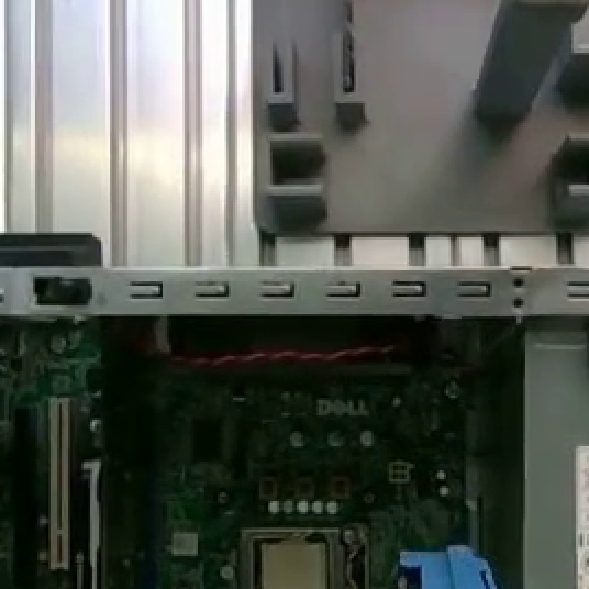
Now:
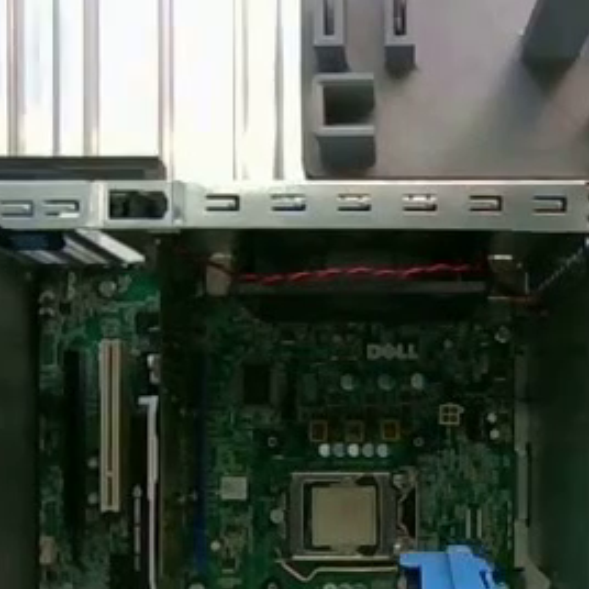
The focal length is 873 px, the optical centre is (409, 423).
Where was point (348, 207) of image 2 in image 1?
[271, 294]
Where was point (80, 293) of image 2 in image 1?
[31, 349]
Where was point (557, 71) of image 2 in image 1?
[508, 126]
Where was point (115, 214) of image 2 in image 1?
[40, 300]
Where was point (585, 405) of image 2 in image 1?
[517, 482]
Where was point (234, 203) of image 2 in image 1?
[157, 289]
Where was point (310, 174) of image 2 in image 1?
[262, 229]
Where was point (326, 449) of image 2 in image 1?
[276, 506]
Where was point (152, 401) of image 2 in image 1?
[95, 466]
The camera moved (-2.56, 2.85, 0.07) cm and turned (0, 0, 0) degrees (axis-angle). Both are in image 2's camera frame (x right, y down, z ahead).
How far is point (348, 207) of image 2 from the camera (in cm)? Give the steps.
Match in image 1: (271, 294)
Lens distortion: small
Without the rotation = (271, 294) rotated by (0, 0, 0) degrees = (271, 294)
Shift in y = 294 − 207 = 87 px
Pixels from centre = 294 − 423 = -129 px
Depth = (focal length × move down − pixels from centre × move ahead) ÷ shift = (873 × 2.85 − (-129) × 0.07) ÷ 87 = (2488.05 − (-9.03)) ÷ 87 = 2497.08 ÷ 87 = 28.7 cm
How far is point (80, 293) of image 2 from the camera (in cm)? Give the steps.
Match in image 1: (31, 349)
Lens distortion: small
Without the rotation = (31, 349) rotated by (0, 0, 0) degrees = (31, 349)
Shift in y = 349 − 293 = 56 px
Pixels from centre = 349 − 423 = -74 px
Depth = (focal length × move down − pixels from centre × move ahead) ÷ shift = (873 × 2.85 − (-74) × 0.07) ÷ 56 = (2488.05 − (-5.18)) ÷ 56 = 2493.23 ÷ 56 = 44.5 cm
